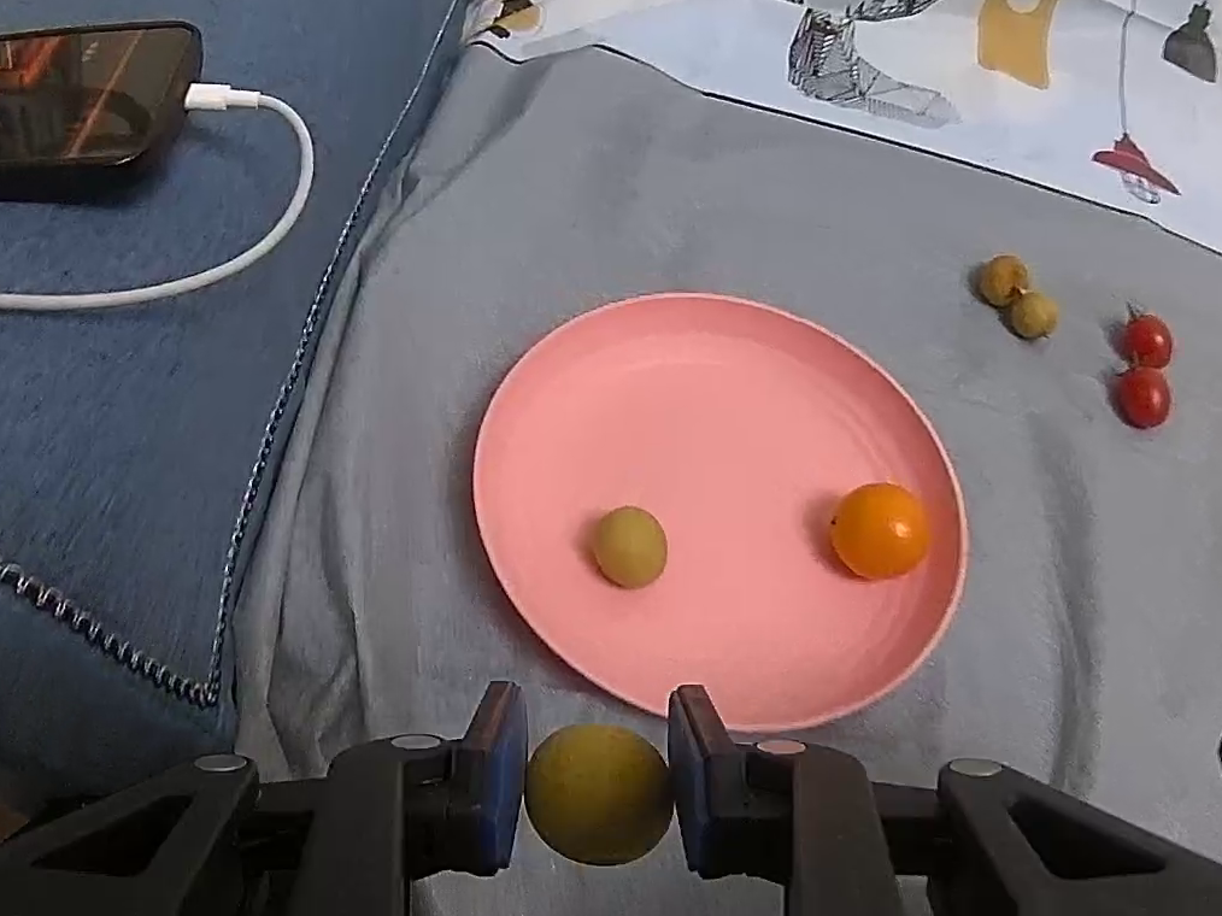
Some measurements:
Q1. Someone ordered these by distance from the lens, farthest first: the small orange fruit at <876, 533>, then the phone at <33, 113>. Is that correct or wrong? Format: JSON
A1. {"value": "correct"}

Q2. Tap the phone on its left side, camera view. Does the phone end up farther or closer, relative to the small orange fruit at <876, 533>? Format: JSON
A2. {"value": "closer"}

Q3. If you scatter-plot the objects' pixel coordinates on matplotlib's default y-up axes without inverting them, which of the phone or the yellow-green fruit at <595, 784> is plotted higher? Format: JSON
A3. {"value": "the yellow-green fruit"}

Q4. Want the phone closer to the image centre? Push it from which side, right or left? Format: JSON
A4. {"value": "left"}

Q5. If image x increased to the left instead, would the x of the small orange fruit at <876, 533> minus the x of the yellow-green fruit at <595, 784> be positive or negative? Format: JSON
A5. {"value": "negative"}

Q6. To bring the camera into contact with one of the phone or the small orange fruit at <876, 533>, which needs less travel? Format: JSON
A6. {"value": "the phone"}

